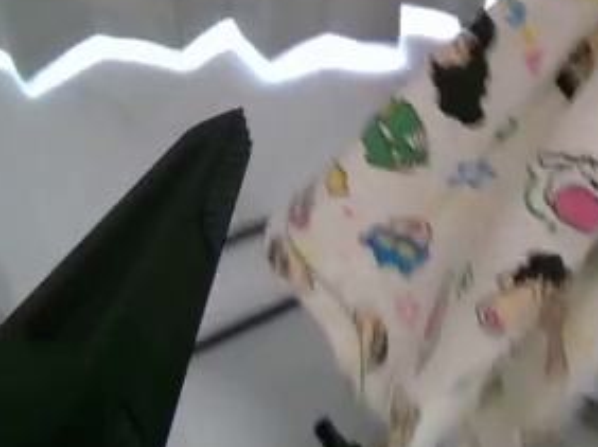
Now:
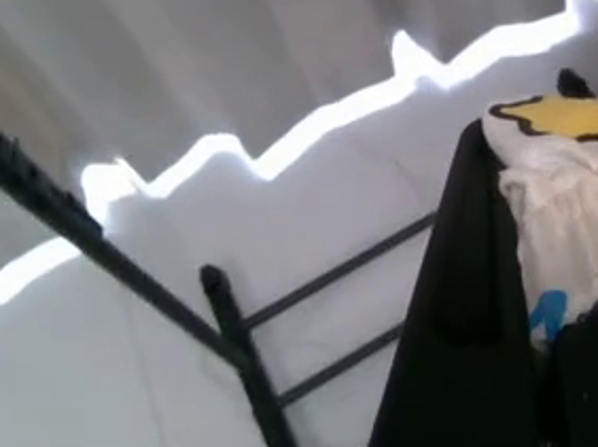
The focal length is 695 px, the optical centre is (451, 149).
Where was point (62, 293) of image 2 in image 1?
out of view
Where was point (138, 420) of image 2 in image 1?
out of view
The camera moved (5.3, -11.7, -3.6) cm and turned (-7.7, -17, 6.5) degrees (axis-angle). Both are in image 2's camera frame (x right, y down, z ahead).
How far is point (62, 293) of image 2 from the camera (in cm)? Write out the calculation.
Match in image 1: out of view, so can't triangulate
Estimated depth ≈ 116.4 cm
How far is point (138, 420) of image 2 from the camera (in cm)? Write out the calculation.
Match in image 1: out of view, so can't triangulate
Estimated depth ≈ 104.2 cm
